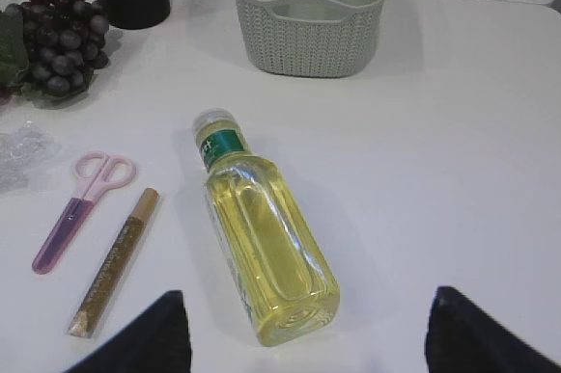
Reading the scene left to right like a line of text, which comes first, the scissors or the bottle @ x=288, y=288? Answer: the scissors
Which way would a fan aimed from the scissors at the bottle @ x=288, y=288 push the air, right or left as seen by the camera? Answer: right
If y grows downward from the top of the photo, does the scissors have a smaller y than the bottle @ x=288, y=288? Answer: yes
